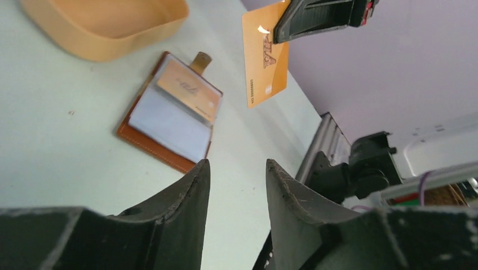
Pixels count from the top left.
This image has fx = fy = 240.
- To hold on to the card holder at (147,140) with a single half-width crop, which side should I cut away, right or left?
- Right
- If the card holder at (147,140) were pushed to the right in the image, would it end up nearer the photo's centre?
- Yes
